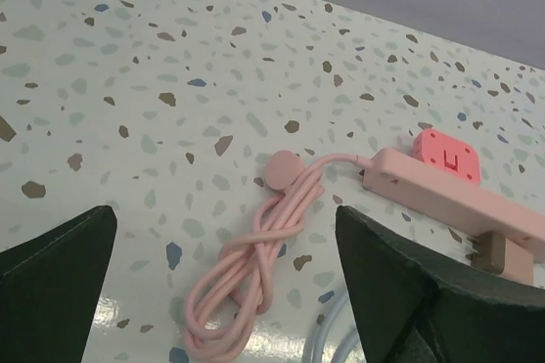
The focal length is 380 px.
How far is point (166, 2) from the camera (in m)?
0.46
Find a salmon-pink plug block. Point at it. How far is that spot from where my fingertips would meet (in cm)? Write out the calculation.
Where the fingertips would meet: pixel (223, 213), depth ≈ 14.8 cm
Salmon-pink plug block: pixel (435, 148), depth ≈ 38.4 cm
Ahead = object depth - fingertip depth = 38.4 - 14.8 = 23.6 cm
Right of the fingertips ≈ 20.2 cm
Down from the fingertips ≈ -2.7 cm
Straight-line distance = √(ahead² + right² + down²) = √(23.6² + 20.2² + (-2.7)²) = 31.2 cm
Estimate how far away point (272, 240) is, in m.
0.28
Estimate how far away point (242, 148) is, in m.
0.37
